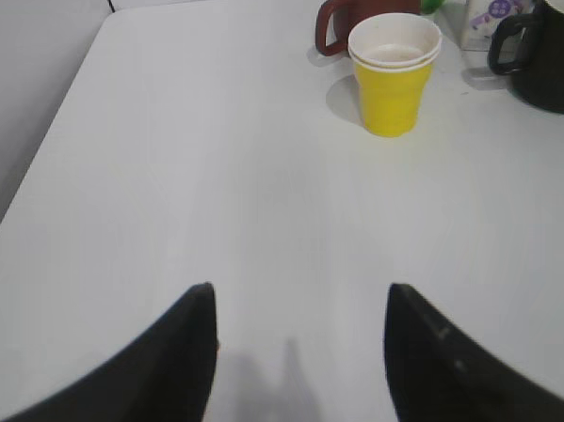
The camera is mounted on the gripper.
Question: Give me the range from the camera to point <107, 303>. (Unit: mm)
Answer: That's 332 mm.

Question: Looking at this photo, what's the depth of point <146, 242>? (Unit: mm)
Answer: It's 362 mm away.

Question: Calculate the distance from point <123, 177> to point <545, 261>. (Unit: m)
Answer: Best guess: 0.337 m.

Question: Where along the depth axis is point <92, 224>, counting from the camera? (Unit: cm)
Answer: That's 38.2 cm.

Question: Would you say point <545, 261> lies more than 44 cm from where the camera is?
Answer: No.

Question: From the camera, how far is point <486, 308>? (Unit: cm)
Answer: Estimated at 29.3 cm.

